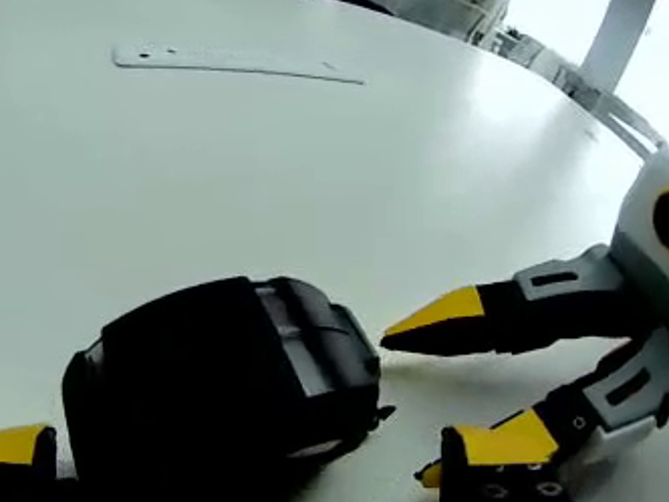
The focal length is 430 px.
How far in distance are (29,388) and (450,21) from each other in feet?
7.690

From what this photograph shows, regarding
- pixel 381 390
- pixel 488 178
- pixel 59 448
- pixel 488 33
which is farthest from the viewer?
pixel 488 33

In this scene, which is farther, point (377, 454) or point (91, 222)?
point (91, 222)

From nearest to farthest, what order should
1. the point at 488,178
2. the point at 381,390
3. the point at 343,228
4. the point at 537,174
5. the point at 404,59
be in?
the point at 381,390 < the point at 343,228 < the point at 488,178 < the point at 537,174 < the point at 404,59

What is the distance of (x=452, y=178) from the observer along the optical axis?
15.25 inches

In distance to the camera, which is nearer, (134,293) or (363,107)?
(134,293)

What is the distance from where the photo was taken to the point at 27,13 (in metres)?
0.379

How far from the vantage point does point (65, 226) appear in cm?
18.5

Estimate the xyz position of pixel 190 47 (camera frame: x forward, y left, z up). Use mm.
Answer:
(413, 154, 226)

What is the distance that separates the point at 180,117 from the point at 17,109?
0.129m

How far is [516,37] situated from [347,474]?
6.070 metres

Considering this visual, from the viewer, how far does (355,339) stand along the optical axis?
11.3cm

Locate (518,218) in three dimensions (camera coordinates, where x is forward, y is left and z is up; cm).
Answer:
(38.4, -17.9, 2.9)

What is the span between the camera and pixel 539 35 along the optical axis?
4.971 m

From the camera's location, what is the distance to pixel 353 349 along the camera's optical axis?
0.106m

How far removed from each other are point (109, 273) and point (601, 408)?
22.0 cm

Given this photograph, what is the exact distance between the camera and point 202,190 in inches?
9.63

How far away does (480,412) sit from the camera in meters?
0.201

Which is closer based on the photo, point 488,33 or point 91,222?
point 91,222

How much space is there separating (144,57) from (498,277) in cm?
37.3

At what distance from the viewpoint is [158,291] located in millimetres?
182

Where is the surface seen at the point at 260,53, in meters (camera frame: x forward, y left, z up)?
(0.462, 0.082, 0.234)

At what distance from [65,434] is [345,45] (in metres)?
0.655
